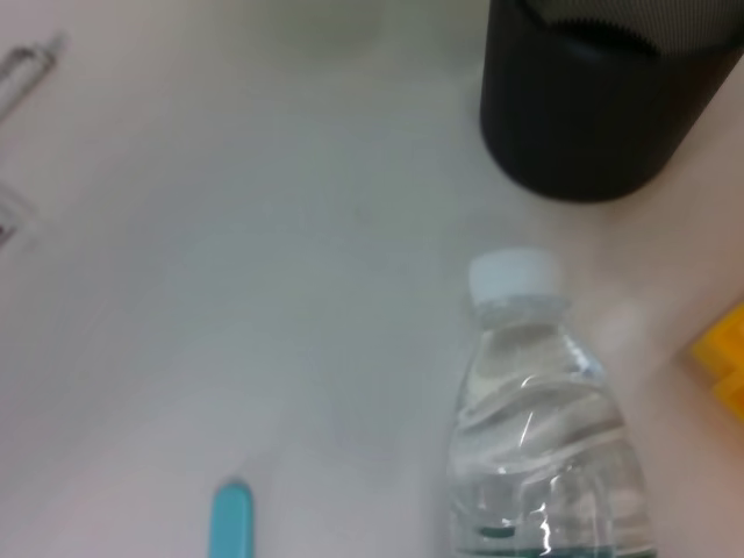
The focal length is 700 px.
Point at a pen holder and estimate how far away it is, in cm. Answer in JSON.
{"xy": [599, 94], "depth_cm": 20.5}
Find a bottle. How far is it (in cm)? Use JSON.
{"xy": [541, 431], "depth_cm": 24.4}
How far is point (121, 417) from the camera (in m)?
0.269
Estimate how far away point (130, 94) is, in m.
0.309
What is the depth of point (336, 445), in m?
0.259
